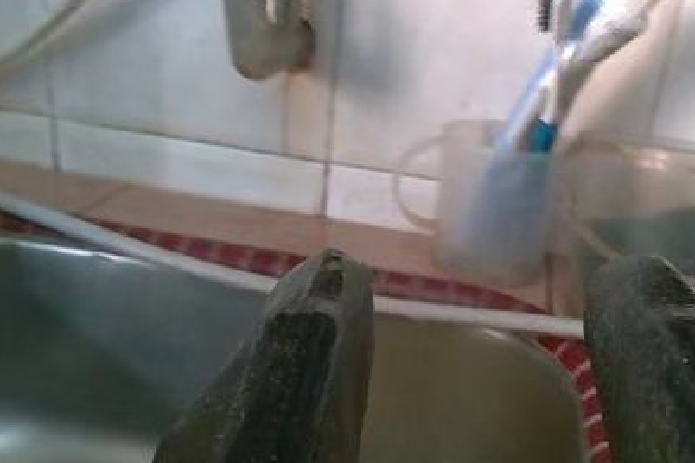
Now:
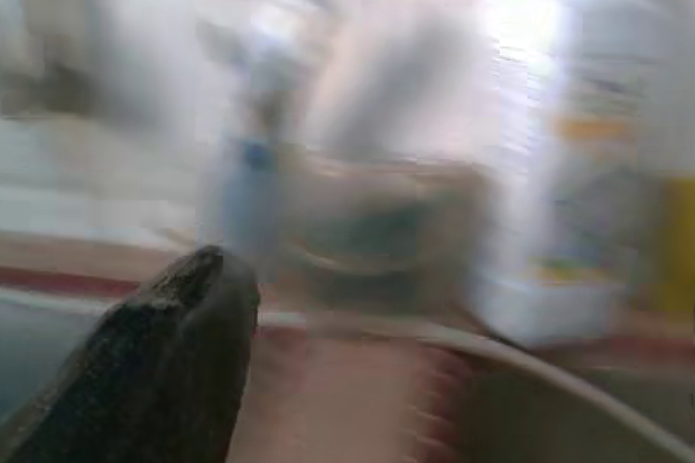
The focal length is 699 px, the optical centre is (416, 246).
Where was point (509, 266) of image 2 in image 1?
out of view
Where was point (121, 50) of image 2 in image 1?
out of view
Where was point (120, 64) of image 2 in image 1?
[356, 15]
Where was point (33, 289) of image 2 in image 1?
[264, 269]
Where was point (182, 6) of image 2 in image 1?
out of view
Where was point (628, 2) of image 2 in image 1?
out of view
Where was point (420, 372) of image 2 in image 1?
out of view
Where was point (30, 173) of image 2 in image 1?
[234, 132]
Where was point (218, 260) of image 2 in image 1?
on the gripper
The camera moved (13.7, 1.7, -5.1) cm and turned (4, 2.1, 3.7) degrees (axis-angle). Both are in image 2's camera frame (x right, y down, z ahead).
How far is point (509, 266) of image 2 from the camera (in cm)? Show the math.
Match in image 1: out of view, so can't triangulate
Depth by eye ~ 37.8 cm
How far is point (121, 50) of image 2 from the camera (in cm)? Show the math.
Match in image 1: out of view, so can't triangulate
Depth by eye ~ 45.2 cm
